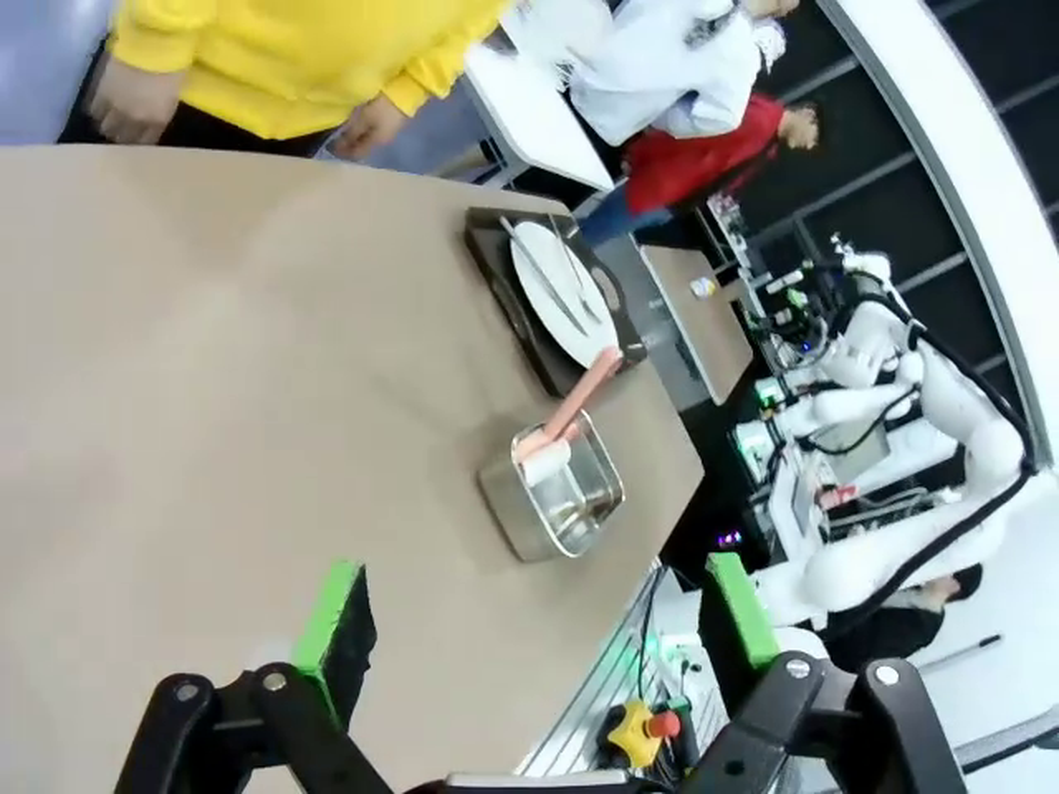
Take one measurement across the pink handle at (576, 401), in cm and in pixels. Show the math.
Real size ~ 11.1 cm
Opposite edges: (547, 440), (618, 348)
Apparent size = sqrt((618 - 547)**2 + (440 - 348)**2) = 116 px
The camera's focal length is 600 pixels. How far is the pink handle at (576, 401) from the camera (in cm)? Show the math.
Depth = focal length * real size / apparent size = 600 * 11.1 / 116 = 57.4 cm
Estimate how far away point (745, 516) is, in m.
2.051
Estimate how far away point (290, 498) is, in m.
0.390
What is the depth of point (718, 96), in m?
1.675
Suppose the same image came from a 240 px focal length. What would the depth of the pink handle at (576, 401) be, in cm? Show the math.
Depth = focal length * real size / apparent size = 240 * 11.1 / 116 = 23.0 cm
